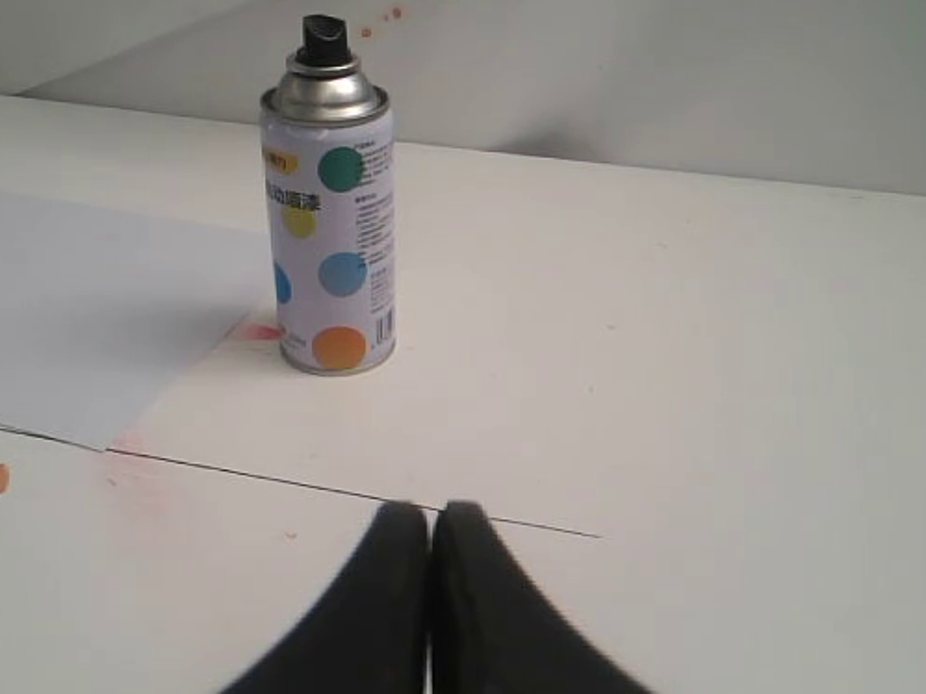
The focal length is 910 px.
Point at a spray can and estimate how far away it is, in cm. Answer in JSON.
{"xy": [325, 117], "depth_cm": 38.9}
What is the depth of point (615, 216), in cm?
62.8
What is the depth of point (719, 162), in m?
0.68
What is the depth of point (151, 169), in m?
0.68
